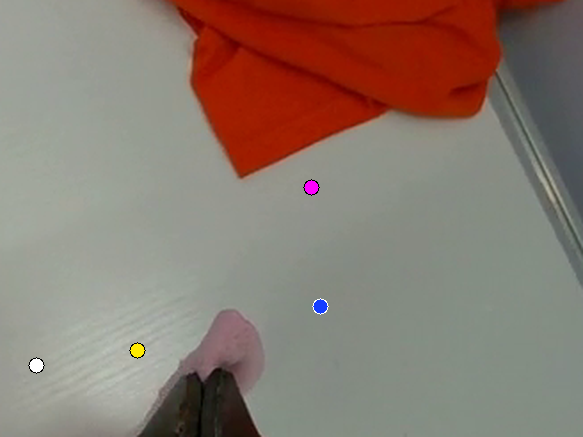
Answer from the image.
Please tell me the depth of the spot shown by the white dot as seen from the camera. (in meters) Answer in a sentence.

The image puts the spot shown by the white dot at a depth of 0.311m.

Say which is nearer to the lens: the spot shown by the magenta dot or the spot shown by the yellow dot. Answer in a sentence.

Checking the spot shown by the magenta dot against the spot shown by the yellow dot, the one with less depth is the spot shown by the yellow dot.

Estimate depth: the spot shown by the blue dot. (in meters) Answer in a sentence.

The spot shown by the blue dot sits 0.375m from the camera.

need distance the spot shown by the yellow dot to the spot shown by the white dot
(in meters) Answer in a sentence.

As the crow flies, the spot shown by the yellow dot to the spot shown by the white dot is 0.048m.

